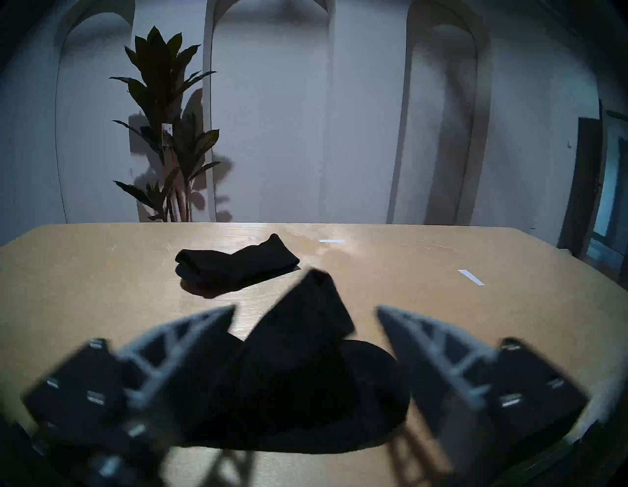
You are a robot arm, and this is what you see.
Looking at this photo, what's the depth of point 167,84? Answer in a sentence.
The camera sees point 167,84 at a depth of 1.12m.
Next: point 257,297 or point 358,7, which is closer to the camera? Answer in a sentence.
Point 257,297 and point 358,7 differ in depth, and the closer of them is point 257,297.
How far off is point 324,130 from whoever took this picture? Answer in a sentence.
From the lens, point 324,130 is about 1.67m away.
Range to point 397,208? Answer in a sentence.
In camera coordinates, point 397,208 has a depth of 1.99m.
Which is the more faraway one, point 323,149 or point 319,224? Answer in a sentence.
Looking at point 323,149 and point 319,224, the one further back is point 323,149.
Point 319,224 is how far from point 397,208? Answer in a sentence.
The estimated distance from point 319,224 to point 397,208 is 1.68m.
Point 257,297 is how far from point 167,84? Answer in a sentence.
A straight line from point 167,84 to point 257,297 would be 1.43m long.
